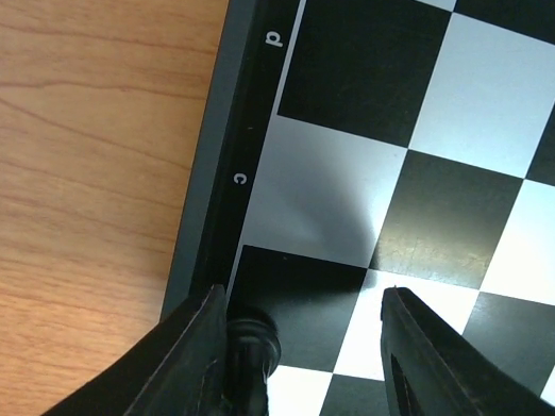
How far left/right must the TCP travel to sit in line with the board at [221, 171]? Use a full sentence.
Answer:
I need to move sideways to line up with the board at [221, 171], and the move is 0.019 meters left.
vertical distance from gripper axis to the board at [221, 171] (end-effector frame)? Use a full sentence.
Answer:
In the eye-in-hand camera, the up/down gap between the gripper's aim and the board at [221, 171] is 0.030 meters up.
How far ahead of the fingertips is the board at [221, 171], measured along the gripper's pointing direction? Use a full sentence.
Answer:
The approach depth from the fingertips to the board at [221, 171] is about 0.012 meters.
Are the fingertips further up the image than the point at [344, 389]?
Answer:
Yes.
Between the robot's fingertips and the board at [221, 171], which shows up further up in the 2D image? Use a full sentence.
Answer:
In the 2D image, the board at [221, 171] appears further up.
